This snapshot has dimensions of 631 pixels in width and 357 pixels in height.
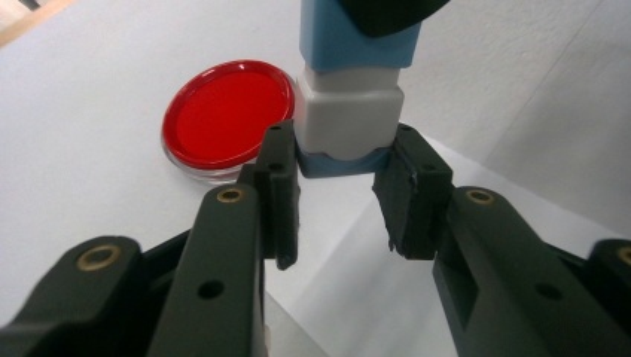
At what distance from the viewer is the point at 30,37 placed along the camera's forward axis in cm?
29.3

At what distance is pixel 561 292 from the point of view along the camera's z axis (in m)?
0.051

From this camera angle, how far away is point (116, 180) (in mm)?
186

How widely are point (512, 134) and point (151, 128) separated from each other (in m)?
0.205

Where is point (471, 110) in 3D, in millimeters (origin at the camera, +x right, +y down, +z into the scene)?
(80, -35, 166)

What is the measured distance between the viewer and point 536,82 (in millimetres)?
167

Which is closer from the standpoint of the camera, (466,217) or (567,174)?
(466,217)

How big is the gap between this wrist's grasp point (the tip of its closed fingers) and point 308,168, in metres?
0.015

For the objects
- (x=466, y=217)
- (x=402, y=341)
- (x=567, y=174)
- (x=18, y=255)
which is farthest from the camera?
(x=18, y=255)

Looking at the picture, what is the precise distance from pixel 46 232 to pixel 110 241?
158mm

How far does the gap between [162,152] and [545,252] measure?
189mm

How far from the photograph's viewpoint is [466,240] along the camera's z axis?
0.068 meters

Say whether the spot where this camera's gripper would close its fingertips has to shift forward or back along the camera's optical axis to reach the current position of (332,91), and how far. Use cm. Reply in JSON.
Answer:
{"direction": "back", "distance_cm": 2.5}

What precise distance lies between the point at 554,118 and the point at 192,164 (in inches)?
7.05

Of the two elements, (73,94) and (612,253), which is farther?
(73,94)

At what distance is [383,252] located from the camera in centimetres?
13.8

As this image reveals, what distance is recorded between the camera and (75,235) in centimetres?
17.2

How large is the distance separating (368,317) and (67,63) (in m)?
0.299

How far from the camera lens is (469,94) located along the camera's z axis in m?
0.171

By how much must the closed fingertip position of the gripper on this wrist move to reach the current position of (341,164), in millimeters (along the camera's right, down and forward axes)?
(3, 0, -13)

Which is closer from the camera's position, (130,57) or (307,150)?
(307,150)

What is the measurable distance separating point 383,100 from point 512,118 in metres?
0.110

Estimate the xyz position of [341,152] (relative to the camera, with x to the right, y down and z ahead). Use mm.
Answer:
(7, -7, 92)

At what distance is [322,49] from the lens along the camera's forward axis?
74mm

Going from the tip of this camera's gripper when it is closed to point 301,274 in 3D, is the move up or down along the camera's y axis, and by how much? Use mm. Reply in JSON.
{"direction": "down", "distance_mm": 46}

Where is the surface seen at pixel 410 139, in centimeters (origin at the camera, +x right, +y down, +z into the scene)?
(2.7, -1.2, 9.4)

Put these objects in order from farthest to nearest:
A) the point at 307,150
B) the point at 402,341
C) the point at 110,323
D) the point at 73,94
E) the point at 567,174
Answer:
the point at 73,94 > the point at 567,174 > the point at 402,341 > the point at 307,150 > the point at 110,323
